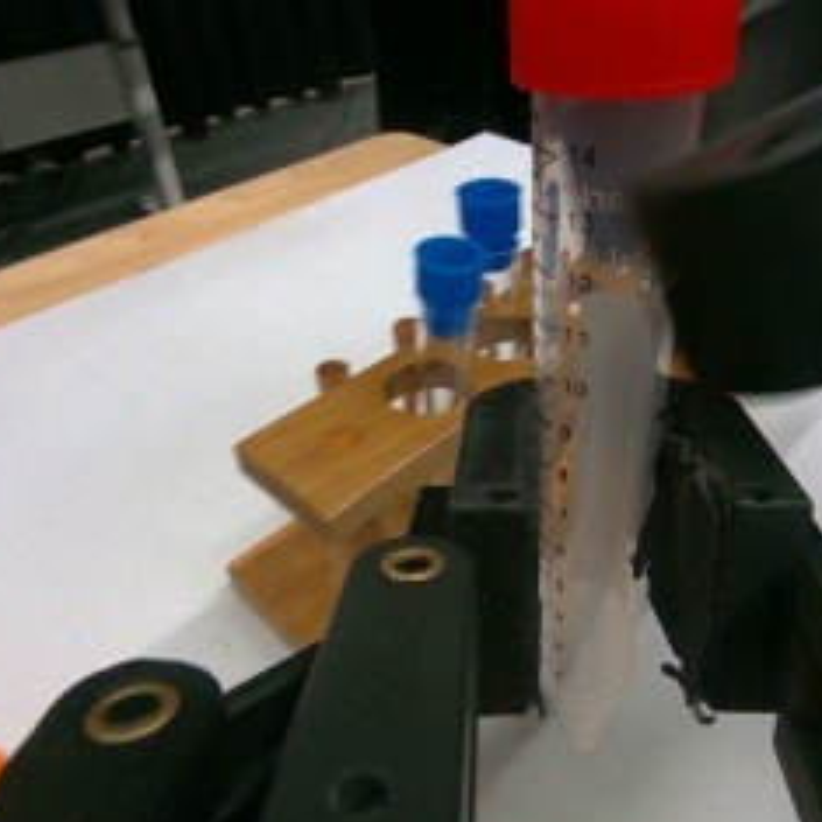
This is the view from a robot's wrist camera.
**Question:** If motion from the red-capped graduated tube's position to the blue cap at (449, 253)'s position continued one more equal step, would it end up to the left or right of the blue cap at (449, 253)?
**Answer:** Left.

**Question:** If the image is given a quarter turn clockwise, would the red-capped graduated tube end up above or below the blue cap at (449, 253)?
**Answer:** Below.

**Question:** With depth measured from the camera, does `depth(the red-capped graduated tube) > depth(the blue cap at (449, 253))` hold?
**Answer:** No.

**Question:** Does the blue cap at (449, 253) fail to be farther from the camera than the red-capped graduated tube?
**Answer:** No.

